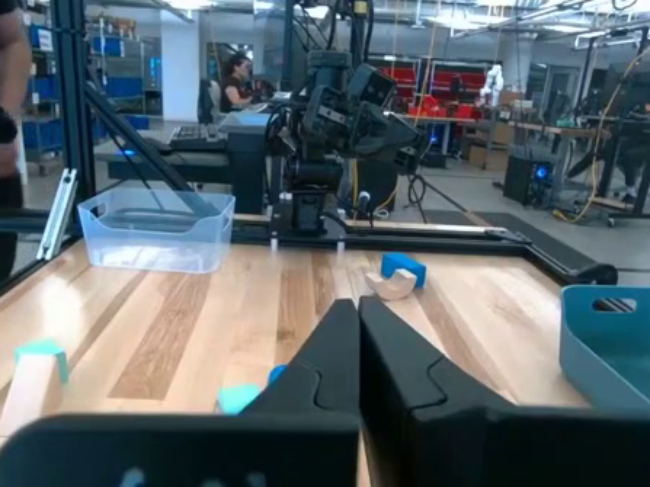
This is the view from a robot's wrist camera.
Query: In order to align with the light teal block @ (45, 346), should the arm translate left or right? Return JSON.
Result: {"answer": "left"}
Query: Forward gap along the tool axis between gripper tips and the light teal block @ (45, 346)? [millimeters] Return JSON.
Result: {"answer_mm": 236}
